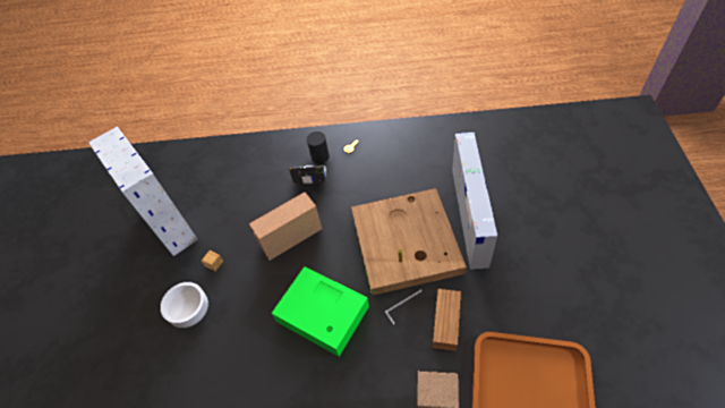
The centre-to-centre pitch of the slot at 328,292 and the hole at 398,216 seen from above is 208 mm.
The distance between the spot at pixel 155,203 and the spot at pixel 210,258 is 148 mm.
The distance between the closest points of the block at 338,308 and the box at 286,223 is 75 mm.
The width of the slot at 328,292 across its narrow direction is 24 mm.
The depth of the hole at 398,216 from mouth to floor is 4 mm.
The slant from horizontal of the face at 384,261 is 0 degrees.
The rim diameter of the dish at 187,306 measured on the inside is 70 mm.
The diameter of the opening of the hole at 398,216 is 36 mm.
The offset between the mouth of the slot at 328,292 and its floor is 3 mm.
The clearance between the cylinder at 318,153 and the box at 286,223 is 140 mm.
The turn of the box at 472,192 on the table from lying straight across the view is 88 degrees.
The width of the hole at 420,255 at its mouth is 23 mm.
